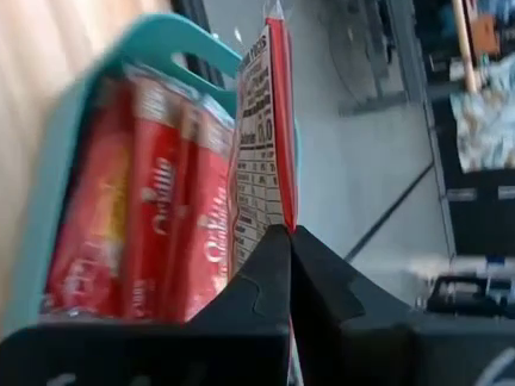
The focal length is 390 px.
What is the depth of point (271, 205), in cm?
11.6
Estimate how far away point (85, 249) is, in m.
0.23
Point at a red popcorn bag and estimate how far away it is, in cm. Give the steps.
Location: (82, 280)
Opposite edges: (81, 313), (98, 107)
Size in pixels = √((98 - 81)² + (313 - 107)²) = 207 px
True size ≈ 13.3 cm
Depth = focal length · true size / size in pixels = 390 · 13.3 / 207 = 25.1 cm
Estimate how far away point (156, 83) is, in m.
0.28
